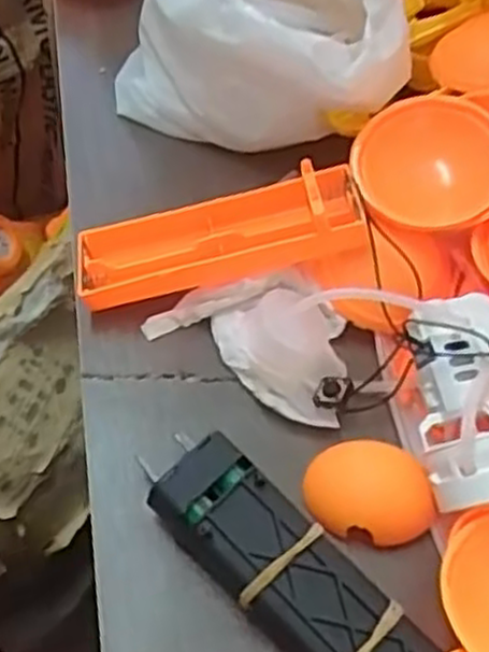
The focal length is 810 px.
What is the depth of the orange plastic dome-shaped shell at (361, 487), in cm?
27.5
